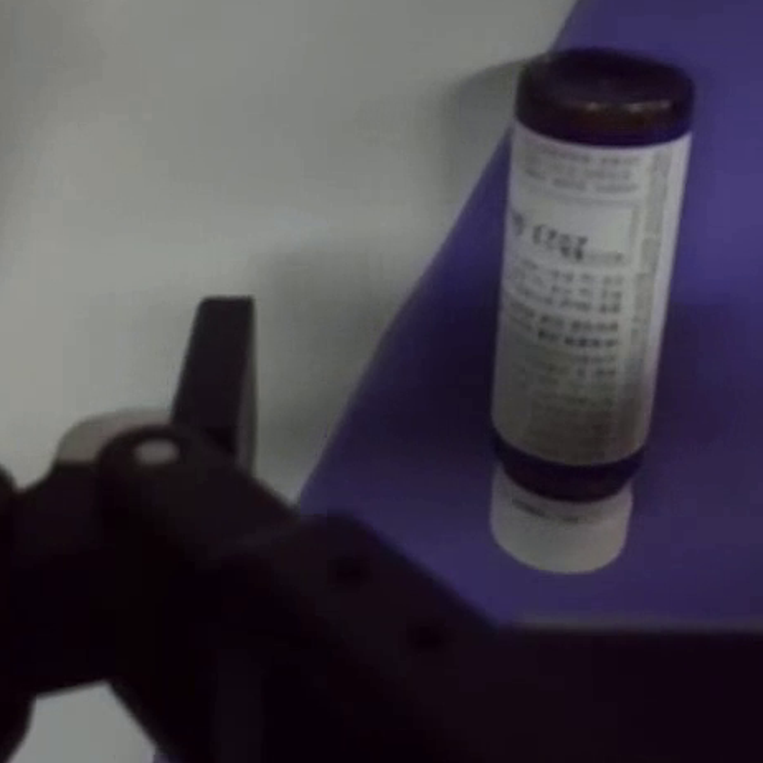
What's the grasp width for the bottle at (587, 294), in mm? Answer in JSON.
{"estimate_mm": 24}

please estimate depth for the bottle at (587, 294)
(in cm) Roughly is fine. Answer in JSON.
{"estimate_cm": 17}

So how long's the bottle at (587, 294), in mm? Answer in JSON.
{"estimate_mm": 81}

